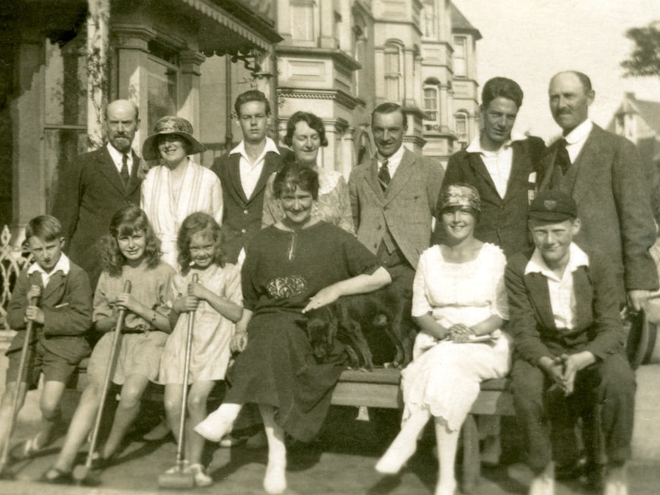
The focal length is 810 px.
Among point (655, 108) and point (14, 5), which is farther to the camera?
point (655, 108)

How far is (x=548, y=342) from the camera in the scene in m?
4.34

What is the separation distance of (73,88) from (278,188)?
640 cm

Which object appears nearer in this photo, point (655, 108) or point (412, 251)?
point (412, 251)

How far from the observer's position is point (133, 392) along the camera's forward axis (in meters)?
4.79

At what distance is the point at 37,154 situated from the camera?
10.2m

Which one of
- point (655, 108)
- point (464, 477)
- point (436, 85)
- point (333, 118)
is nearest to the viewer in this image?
point (464, 477)

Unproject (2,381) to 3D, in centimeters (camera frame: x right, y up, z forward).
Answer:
(-248, -101, 617)

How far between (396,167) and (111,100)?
4039mm

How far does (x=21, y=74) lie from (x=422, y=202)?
6907 mm

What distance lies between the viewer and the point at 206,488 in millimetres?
4408

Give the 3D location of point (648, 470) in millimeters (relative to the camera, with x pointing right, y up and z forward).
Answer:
(1875, -1317, 4797)

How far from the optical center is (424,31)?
3605 cm

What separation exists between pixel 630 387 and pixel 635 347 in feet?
1.81

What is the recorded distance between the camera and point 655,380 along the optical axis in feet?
16.8

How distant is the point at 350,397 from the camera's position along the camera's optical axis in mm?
4629

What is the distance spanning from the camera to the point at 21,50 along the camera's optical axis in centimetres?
1019

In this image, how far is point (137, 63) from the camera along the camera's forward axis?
29.2ft

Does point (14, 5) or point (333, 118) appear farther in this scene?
point (333, 118)

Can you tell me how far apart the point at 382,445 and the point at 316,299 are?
4.62 ft

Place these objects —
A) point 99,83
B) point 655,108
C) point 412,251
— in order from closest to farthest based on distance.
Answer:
1. point 412,251
2. point 99,83
3. point 655,108

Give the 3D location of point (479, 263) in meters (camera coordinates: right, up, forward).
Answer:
(0.84, -0.09, 4.58)

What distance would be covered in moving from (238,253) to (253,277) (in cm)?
56
